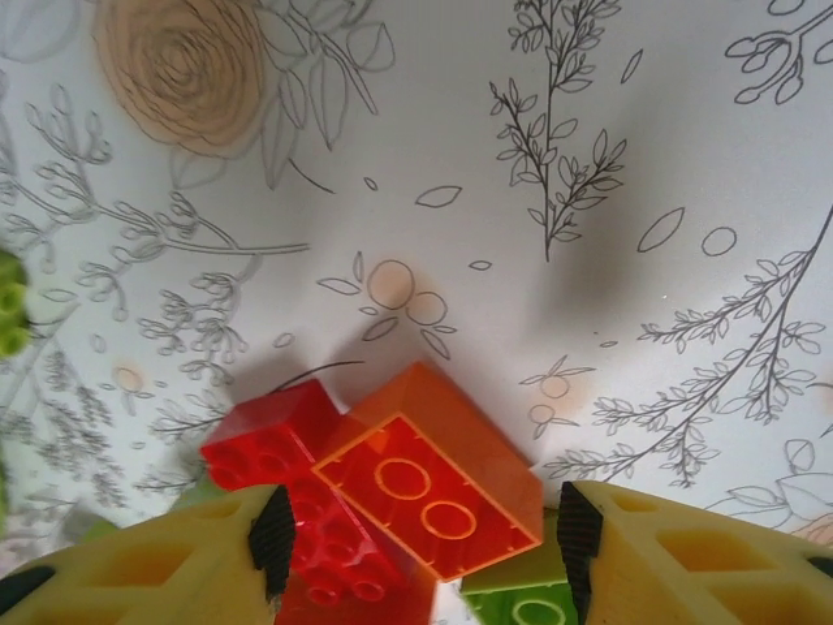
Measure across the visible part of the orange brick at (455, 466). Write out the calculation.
Physical size: about 3.7 cm
Opposite edges: (388, 534), (495, 427)
Size in pixels = sqrt((495 - 388)^2 + (534 - 427)^2) = 151 px
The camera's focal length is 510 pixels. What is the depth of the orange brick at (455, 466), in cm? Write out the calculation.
Depth = focal length * physical size / size in pixels = 510 * 3.7 / 151 = 12.5 cm
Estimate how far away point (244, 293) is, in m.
0.13
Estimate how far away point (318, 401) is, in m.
0.14
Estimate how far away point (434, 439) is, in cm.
11.0
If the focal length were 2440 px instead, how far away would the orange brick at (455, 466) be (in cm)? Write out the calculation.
Depth = focal length * physical size / size in pixels = 2440 * 3.7 / 151 = 59.8 cm
